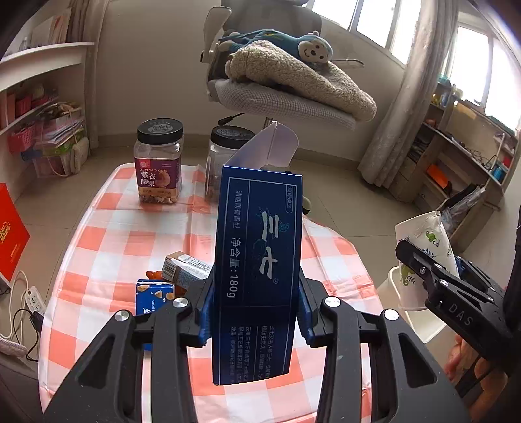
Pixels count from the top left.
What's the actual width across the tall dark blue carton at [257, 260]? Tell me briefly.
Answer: Somewhere near 40 mm.
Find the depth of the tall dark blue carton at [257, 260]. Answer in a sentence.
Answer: The camera is 91 mm from the tall dark blue carton at [257, 260].
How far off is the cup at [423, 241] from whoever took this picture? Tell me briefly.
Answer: 126 mm from the camera.
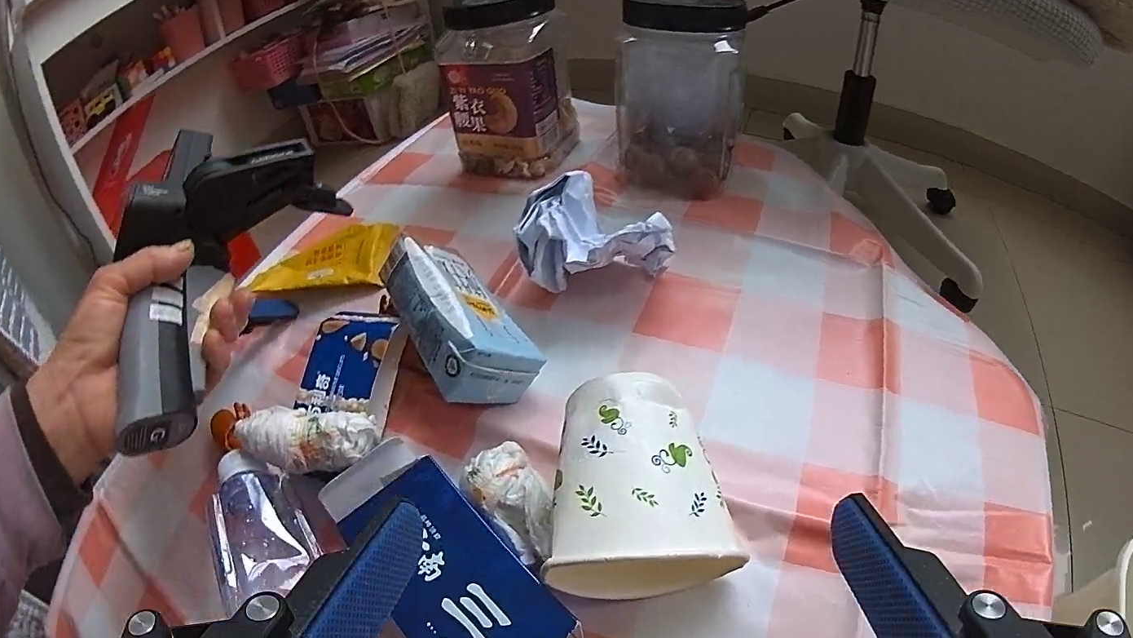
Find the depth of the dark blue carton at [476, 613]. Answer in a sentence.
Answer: The camera is 163 mm from the dark blue carton at [476, 613].
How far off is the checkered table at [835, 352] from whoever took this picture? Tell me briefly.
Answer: 288 mm from the camera.
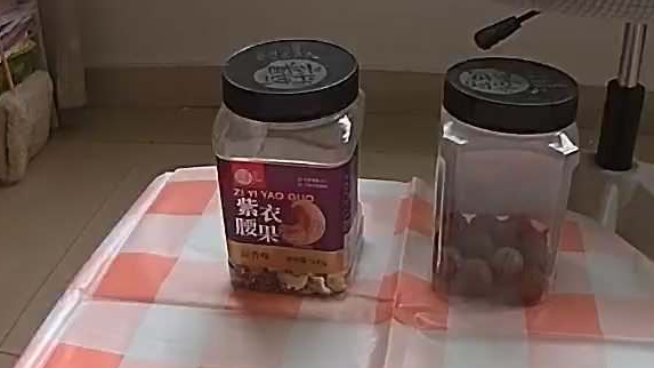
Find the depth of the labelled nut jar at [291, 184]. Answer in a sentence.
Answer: The camera is 468 mm from the labelled nut jar at [291, 184].
